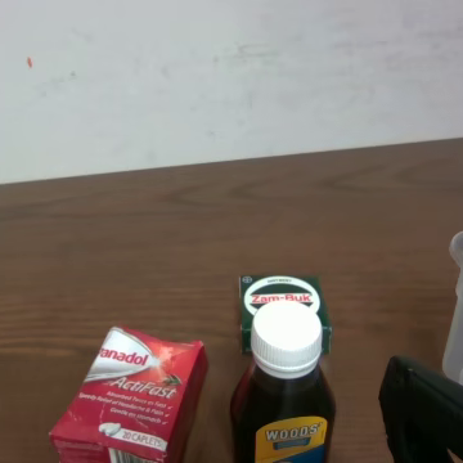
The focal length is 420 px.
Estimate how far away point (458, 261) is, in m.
0.228
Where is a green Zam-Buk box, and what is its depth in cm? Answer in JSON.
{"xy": [263, 290], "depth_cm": 32.8}
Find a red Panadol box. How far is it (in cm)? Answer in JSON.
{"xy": [125, 423], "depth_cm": 23.4}
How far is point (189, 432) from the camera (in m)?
0.260
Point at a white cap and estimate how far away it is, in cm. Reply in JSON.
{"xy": [286, 340], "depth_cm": 17.5}
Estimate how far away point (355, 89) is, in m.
0.550
